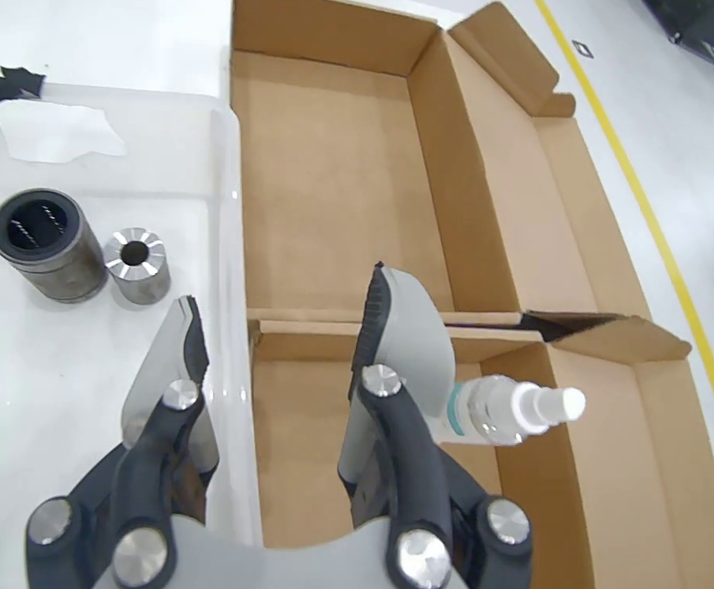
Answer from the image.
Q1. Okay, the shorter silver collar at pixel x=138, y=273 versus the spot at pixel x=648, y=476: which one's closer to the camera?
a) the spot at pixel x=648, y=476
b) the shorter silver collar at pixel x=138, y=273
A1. b) the shorter silver collar at pixel x=138, y=273

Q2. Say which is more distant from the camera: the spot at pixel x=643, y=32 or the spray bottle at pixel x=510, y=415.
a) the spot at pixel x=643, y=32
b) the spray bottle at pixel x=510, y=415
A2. a) the spot at pixel x=643, y=32

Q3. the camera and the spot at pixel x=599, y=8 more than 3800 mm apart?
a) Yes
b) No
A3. b) No

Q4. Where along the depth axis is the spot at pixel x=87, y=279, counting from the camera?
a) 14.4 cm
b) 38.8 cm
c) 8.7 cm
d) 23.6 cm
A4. d) 23.6 cm

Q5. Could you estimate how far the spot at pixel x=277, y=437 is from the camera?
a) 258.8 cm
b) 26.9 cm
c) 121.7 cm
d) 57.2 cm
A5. b) 26.9 cm

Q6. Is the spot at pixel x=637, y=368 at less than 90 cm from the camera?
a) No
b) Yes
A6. b) Yes

